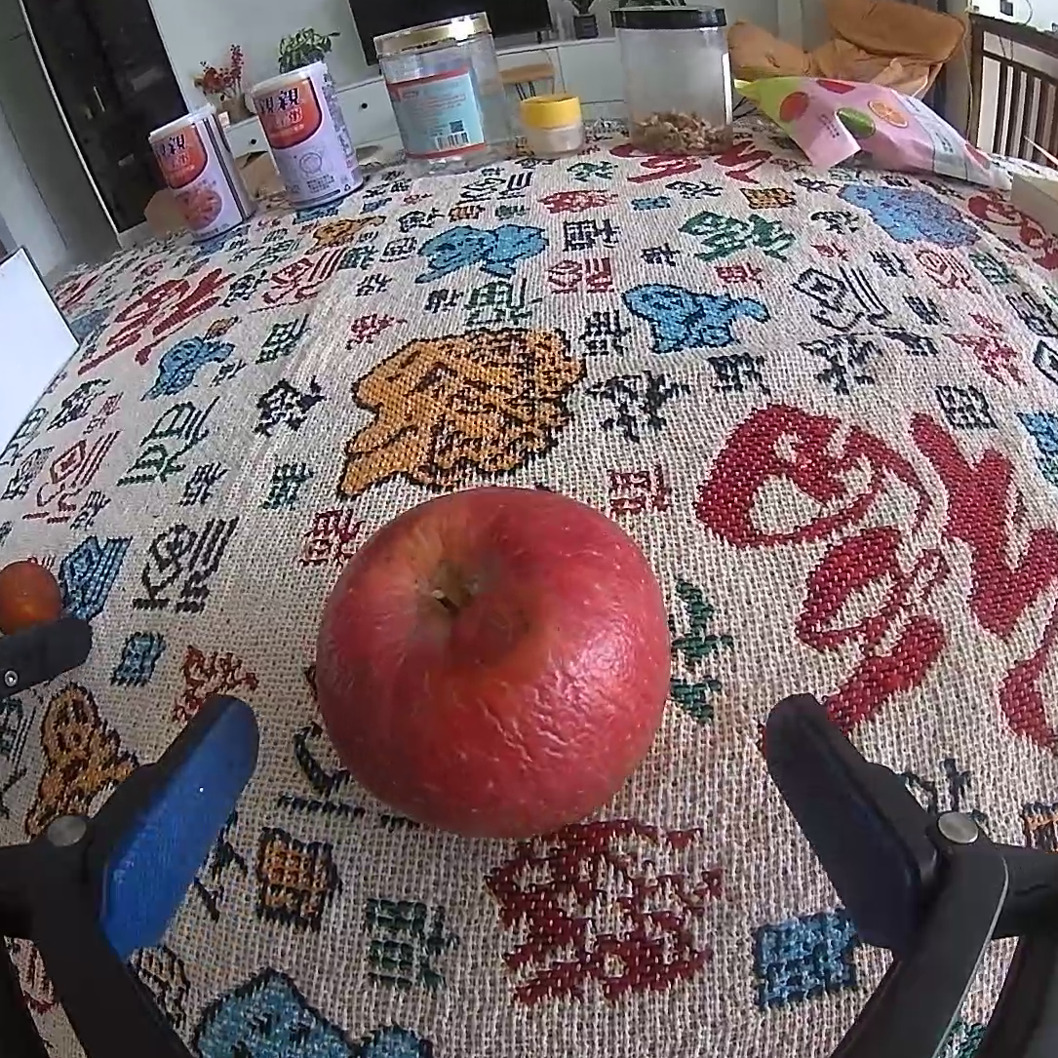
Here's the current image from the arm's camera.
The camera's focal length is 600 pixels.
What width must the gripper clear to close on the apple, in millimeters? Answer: Just about 64 millimetres.
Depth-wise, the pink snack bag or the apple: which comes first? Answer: The apple is in front.
